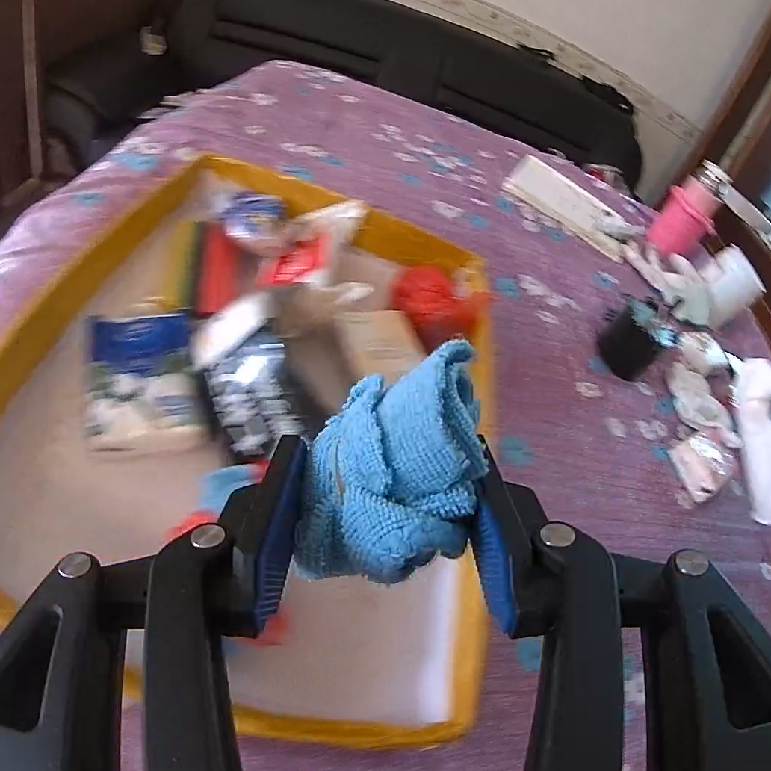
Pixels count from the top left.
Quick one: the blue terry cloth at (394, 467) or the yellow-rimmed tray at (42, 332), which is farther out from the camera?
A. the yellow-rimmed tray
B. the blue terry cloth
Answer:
A
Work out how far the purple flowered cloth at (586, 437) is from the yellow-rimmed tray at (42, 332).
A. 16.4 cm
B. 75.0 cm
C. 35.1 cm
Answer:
C
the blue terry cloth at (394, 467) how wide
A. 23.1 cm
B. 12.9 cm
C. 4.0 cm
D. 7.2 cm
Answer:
C
